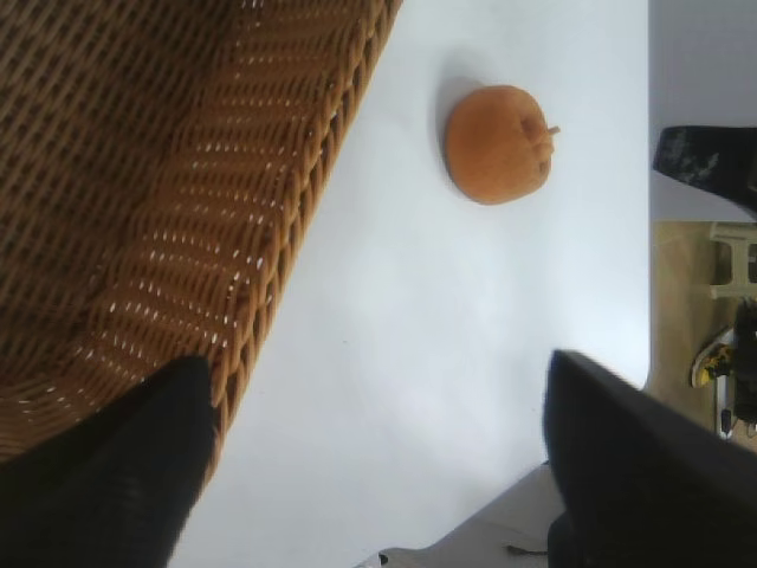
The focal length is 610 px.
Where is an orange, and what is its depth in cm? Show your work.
Location: (498, 143)
Endpoints: (461, 98), (533, 192)
Size in the image = √((533 - 461)² + (192 - 98)²) = 118 px
Real size ≈ 8.3 cm
Distance from the camera = focal length · real size / size in the image = 610 · 8.3 / 118 = 42.9 cm
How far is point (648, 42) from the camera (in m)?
0.647
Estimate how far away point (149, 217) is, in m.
0.262
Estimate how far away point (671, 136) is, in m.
0.275
